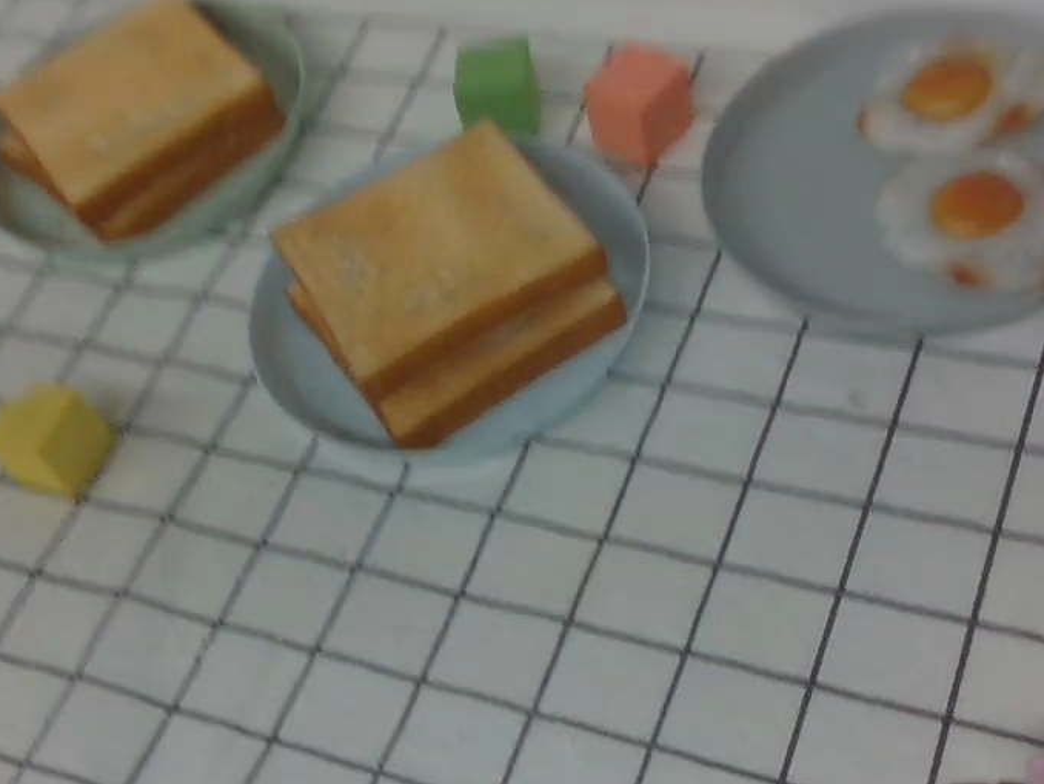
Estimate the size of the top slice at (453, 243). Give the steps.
Physical size ≈ 11.5 cm
Edge pixels: (323, 316), (550, 190)
Size in pixels = sqrt((550 - 323)^2 + (316 - 190)^2) = 260 px
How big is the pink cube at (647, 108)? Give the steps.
Physical size ≈ 5.2 cm
Edge pixels: (592, 80), (687, 128)
Size in pixels = sqrt((687 - 592)^2 + (128 - 80)^2) = 106 px
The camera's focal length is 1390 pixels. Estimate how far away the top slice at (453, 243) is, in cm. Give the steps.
Distance from the camera = focal length * physical size / size in pixels = 1390 * 11.5 / 260 = 61.5 cm
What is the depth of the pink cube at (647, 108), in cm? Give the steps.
Distance from the camera = focal length * physical size / size in pixels = 1390 * 5.2 / 106 = 68.2 cm
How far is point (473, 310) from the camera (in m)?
0.585
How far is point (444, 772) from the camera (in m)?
0.533
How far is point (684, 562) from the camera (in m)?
0.556
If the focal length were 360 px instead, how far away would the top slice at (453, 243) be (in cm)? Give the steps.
Distance from the camera = focal length * physical size / size in pixels = 360 * 11.5 / 260 = 15.9 cm
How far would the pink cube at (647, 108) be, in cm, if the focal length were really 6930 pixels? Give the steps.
Distance from the camera = focal length * physical size / size in pixels = 6930 * 5.2 / 106 = 340.0 cm
